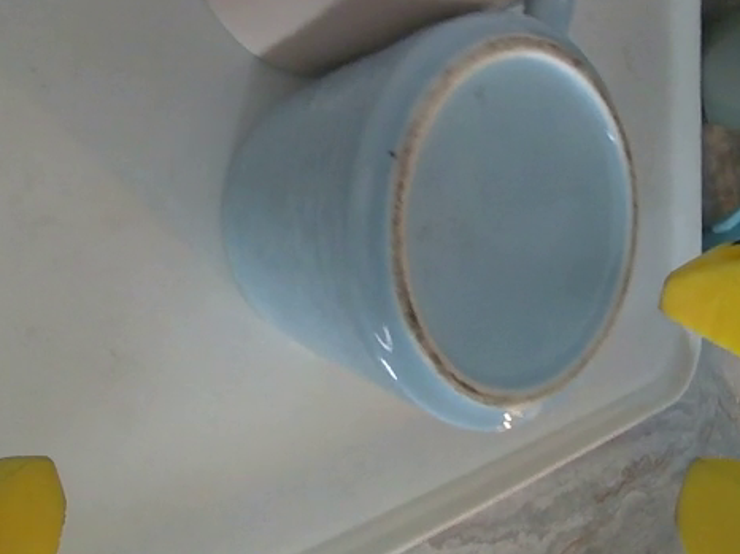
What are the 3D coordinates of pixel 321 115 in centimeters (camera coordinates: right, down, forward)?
(-1.2, -3.9, 15.0)

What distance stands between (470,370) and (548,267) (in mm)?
36

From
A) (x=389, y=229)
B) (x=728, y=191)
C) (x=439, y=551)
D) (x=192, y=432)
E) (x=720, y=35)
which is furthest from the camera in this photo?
(x=728, y=191)

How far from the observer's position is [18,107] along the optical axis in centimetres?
15.8

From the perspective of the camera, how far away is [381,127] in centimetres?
12.6

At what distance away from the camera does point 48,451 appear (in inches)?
6.74

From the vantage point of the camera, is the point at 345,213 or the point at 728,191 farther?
the point at 728,191

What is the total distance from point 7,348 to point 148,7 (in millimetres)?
102

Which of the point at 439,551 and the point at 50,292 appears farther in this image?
the point at 439,551

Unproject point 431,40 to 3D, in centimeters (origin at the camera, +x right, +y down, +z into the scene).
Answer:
(1.3, -5.0, 13.1)

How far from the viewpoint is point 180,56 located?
7.13 inches

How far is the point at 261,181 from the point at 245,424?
3.34 inches

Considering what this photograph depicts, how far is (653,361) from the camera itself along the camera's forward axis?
1.152 feet

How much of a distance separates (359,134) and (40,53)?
0.310 ft

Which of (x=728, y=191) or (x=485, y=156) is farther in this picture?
(x=728, y=191)

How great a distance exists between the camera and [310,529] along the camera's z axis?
227mm

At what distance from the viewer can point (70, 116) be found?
16.5 centimetres

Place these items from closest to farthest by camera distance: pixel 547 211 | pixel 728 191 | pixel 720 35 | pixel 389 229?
pixel 389 229
pixel 547 211
pixel 720 35
pixel 728 191

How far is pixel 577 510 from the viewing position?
329 millimetres

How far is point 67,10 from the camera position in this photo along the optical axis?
0.16 metres

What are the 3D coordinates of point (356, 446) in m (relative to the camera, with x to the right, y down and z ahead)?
(-0.005, 0.064, 0.235)

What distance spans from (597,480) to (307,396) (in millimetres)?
197

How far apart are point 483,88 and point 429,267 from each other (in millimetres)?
43
